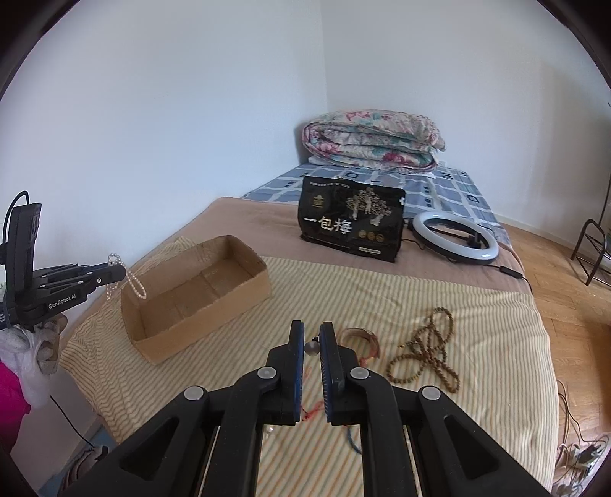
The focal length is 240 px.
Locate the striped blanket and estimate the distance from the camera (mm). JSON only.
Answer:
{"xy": [344, 291], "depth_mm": 413}

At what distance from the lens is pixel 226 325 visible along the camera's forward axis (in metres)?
0.36

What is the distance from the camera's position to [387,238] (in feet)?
1.49

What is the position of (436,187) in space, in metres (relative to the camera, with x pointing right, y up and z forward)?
(0.584, 0.355, 0.908)

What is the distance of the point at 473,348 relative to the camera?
11.18 inches

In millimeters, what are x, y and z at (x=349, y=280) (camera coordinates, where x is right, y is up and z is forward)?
(78, -28, 434)

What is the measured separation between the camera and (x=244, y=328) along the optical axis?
35.6cm

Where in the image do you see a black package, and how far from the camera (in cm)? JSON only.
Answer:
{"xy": [351, 226], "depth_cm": 49.1}

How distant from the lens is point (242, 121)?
0.78 meters

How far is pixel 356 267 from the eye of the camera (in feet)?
1.54

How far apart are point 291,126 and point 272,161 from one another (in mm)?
262

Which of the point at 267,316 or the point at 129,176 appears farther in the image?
the point at 129,176

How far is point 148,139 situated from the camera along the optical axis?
46.8 centimetres

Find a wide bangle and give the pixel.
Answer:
(363, 338)

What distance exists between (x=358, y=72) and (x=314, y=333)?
5.470 feet

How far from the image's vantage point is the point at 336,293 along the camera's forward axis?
1.347ft

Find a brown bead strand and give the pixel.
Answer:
(428, 352)

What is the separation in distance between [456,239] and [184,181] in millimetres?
815

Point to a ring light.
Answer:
(455, 237)

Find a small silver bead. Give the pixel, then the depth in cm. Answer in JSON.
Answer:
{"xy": [311, 347], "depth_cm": 11.9}

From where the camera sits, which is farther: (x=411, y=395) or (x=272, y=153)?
(x=272, y=153)

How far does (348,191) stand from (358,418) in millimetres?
463

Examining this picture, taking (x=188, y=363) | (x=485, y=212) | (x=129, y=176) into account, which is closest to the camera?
(x=188, y=363)
